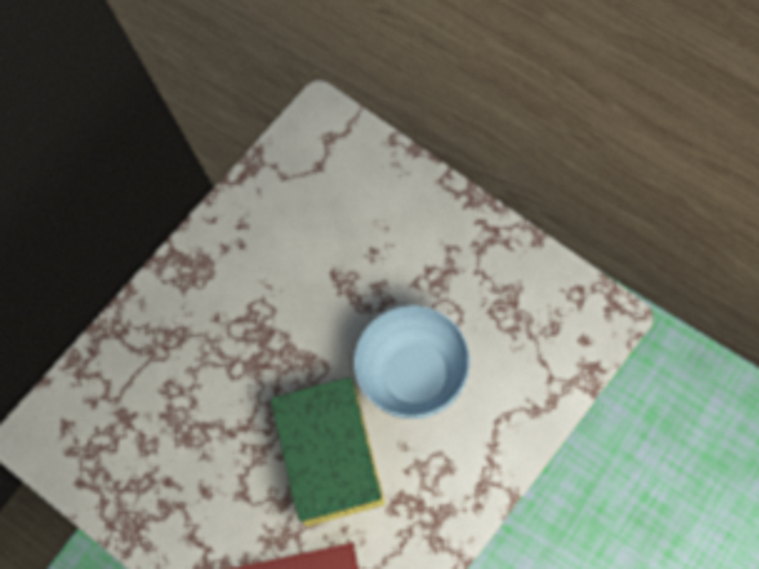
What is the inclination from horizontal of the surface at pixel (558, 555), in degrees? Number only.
0
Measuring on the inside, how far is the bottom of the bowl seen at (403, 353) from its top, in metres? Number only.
0.04
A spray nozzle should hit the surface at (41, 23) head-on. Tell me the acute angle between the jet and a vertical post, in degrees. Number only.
90
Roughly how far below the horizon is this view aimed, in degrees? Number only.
69
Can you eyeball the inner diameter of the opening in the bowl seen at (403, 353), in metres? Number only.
0.09
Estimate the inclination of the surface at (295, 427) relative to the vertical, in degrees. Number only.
90
